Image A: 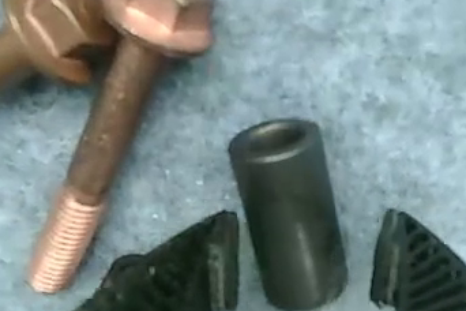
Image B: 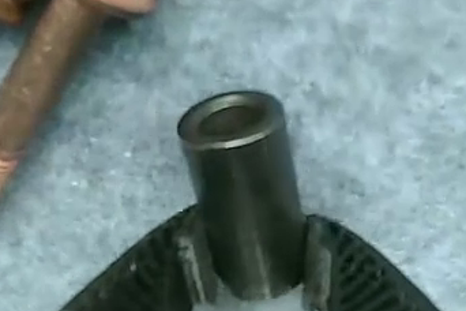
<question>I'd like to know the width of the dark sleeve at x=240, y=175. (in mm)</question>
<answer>17 millimeters</answer>
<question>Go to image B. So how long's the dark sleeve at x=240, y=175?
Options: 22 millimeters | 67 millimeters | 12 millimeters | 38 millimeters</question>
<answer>38 millimeters</answer>
